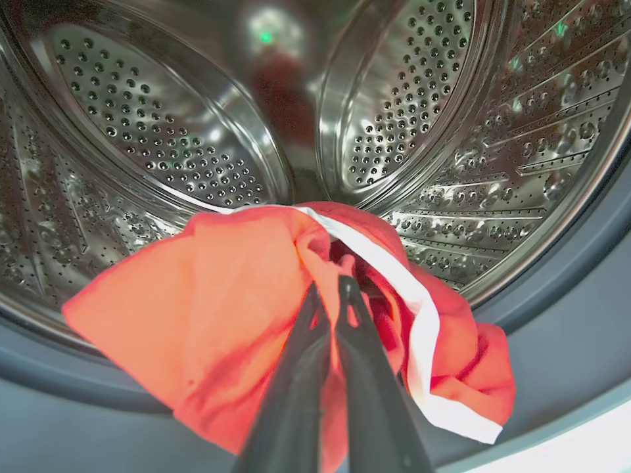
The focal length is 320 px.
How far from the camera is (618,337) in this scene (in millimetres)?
127

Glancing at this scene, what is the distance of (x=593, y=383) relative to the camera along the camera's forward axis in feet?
0.428

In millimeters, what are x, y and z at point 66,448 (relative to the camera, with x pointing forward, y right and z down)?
(144, -108, 92)

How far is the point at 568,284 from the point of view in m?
0.156

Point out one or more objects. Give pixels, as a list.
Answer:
- perforated steel drum (140, 132)
- red clothes (218, 308)

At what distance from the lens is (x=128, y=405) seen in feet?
0.584

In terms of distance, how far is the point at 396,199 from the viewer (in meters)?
0.393

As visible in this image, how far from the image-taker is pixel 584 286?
5.79 inches

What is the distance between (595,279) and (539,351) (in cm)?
4.6

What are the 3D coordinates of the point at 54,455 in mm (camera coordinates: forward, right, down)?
(138, -109, 91)

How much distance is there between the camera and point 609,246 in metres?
0.138

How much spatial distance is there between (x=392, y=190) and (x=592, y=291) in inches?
10.43

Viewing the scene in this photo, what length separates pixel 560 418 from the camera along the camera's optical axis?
138mm
